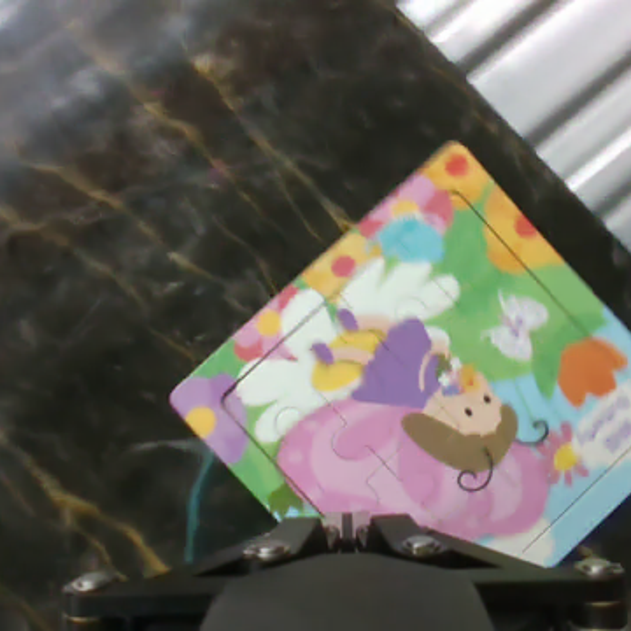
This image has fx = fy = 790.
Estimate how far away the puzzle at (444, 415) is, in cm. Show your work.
True size: about 14.9 cm
Edge pixels: (309, 266), (567, 552)
Size in the image = sqrt((567 - 309)^2 + (552 - 266)^2) = 385 px
Distance from the camera = focal length * true size / size in the image = 790 * 14.9 / 385 = 30.6 cm
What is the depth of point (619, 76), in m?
0.32
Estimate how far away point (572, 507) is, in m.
0.31
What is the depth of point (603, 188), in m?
0.32
